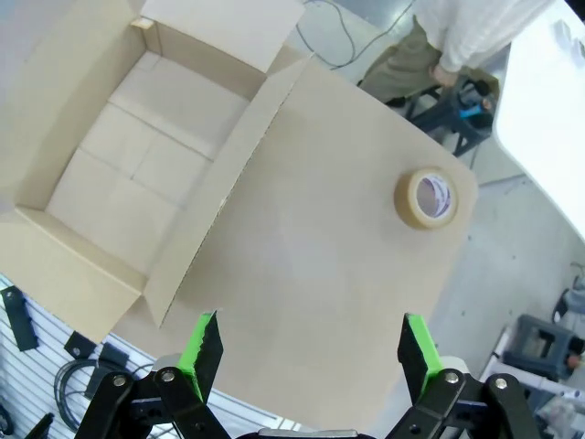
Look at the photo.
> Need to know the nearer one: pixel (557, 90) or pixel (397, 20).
pixel (557, 90)
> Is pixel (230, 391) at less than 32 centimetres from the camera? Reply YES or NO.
NO
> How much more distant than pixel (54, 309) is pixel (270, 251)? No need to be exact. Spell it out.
twenty-seven centimetres
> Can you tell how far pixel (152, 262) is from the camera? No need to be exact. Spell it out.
fifty centimetres
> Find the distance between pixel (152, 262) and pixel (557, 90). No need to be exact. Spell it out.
one hundred twenty-four centimetres
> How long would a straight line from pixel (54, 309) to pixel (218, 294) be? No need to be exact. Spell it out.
twenty-eight centimetres
